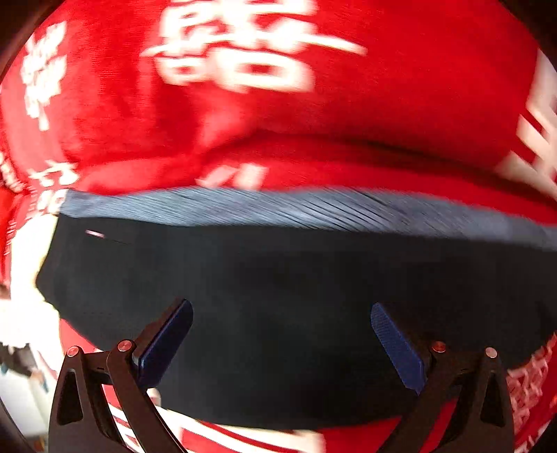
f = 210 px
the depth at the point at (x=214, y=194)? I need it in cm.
19.4 centimeters.
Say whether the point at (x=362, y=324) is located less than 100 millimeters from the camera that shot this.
No.
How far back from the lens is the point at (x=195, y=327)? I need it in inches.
6.5 inches.
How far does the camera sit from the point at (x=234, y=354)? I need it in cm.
15.1 centimeters.
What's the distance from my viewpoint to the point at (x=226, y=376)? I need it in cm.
14.5 centimeters.
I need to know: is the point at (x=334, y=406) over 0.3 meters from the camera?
No.
